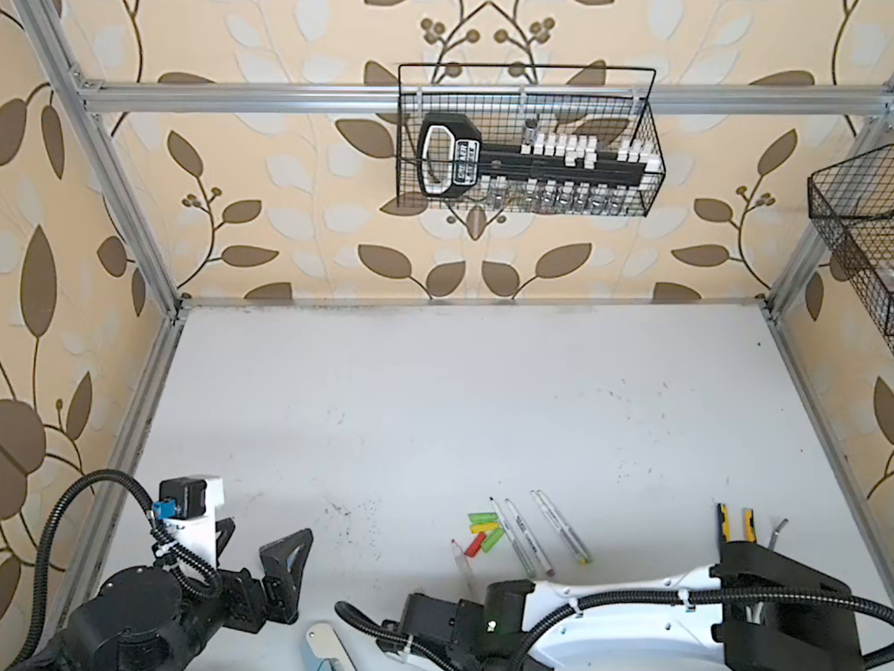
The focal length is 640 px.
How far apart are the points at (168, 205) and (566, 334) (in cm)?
76.3
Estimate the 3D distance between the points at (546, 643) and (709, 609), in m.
0.143
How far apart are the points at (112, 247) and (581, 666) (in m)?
0.997
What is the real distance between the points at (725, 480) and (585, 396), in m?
0.252
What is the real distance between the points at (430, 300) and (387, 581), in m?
0.590
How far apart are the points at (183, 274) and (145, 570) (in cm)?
90.4
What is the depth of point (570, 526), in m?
0.935
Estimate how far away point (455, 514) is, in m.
0.951
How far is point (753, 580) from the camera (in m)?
0.501
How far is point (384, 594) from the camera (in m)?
0.882
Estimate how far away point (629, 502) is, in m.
0.967
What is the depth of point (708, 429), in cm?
105.1
